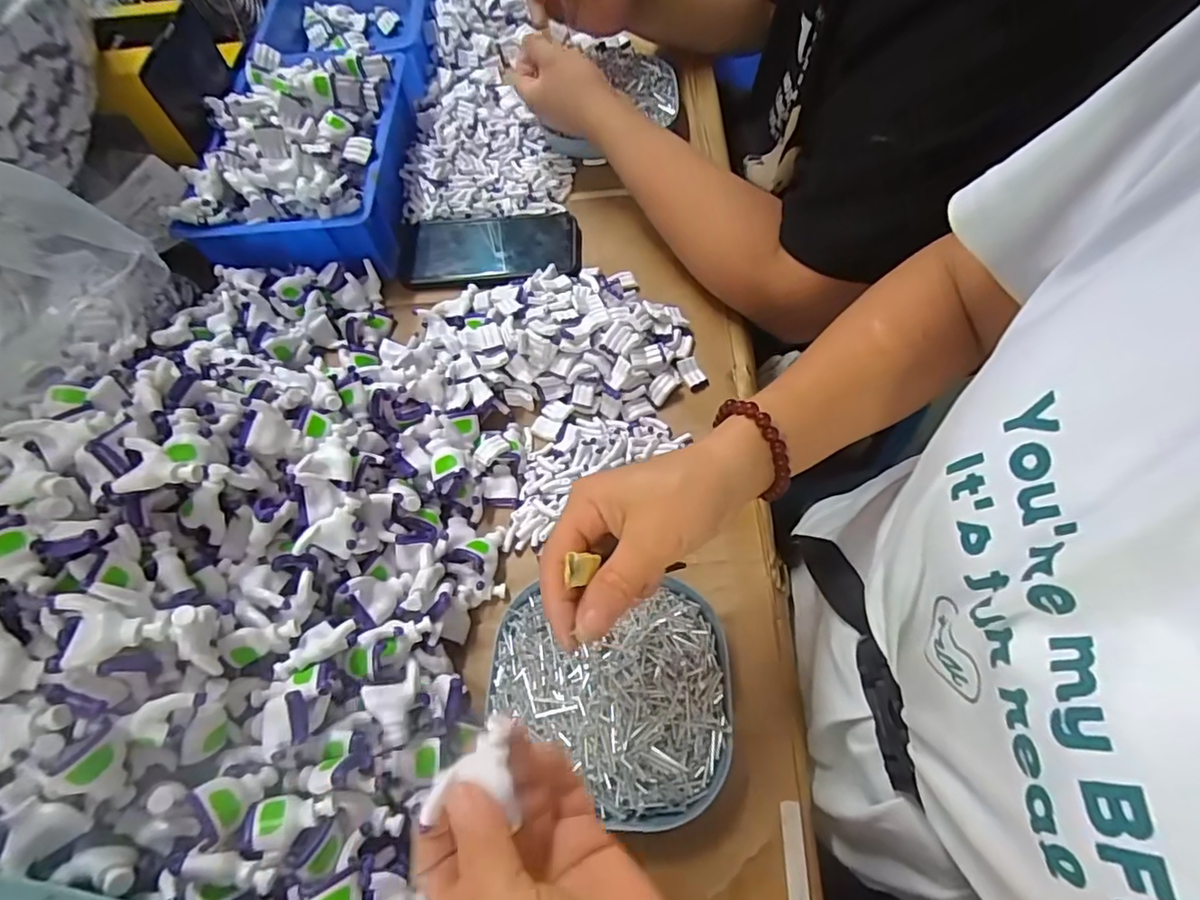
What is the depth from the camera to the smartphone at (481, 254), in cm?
54.4
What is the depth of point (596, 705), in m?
0.34
